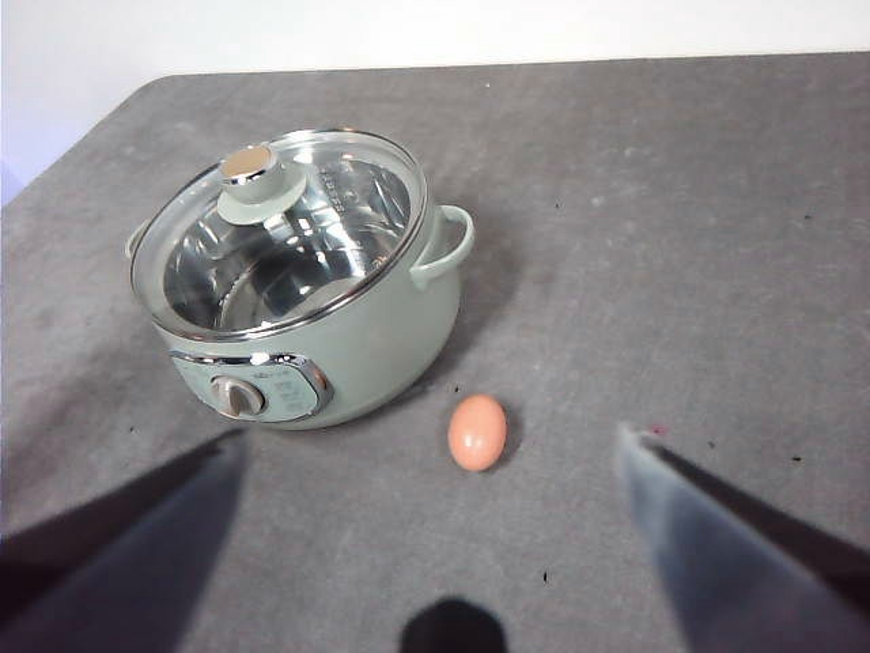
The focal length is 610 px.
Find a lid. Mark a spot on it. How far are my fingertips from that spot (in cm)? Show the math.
Where the fingertips would meet: pixel (450, 471), depth ~ 12.3 cm
Lid: pixel (252, 265), depth ~ 55.8 cm
Ahead = object depth - fingertip depth = 55.8 - 12.3 = 43.5 cm
Right of the fingertips ~ -17.7 cm
Down from the fingertips ~ -8.3 cm
Straight-line distance = sqrt(ahead**2 + right**2 + down**2) = sqrt(43.5**2 + (-17.7)**2 + (-8.3)**2) = 47.7 cm
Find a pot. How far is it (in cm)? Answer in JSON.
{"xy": [294, 279], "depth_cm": 57.9}
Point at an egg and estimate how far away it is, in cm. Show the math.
Position in the image: (479, 422)
Opposite edges: (477, 395), (477, 470)
Size in the image = 470 - 395 = 75 px
True size ~ 5.4 cm
Distance from the camera = focal length * true size / size in the image = 610 * 5.4 / 75 = 43.9 cm
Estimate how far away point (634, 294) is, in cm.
52.9
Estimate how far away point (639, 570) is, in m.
0.388
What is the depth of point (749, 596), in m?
0.090
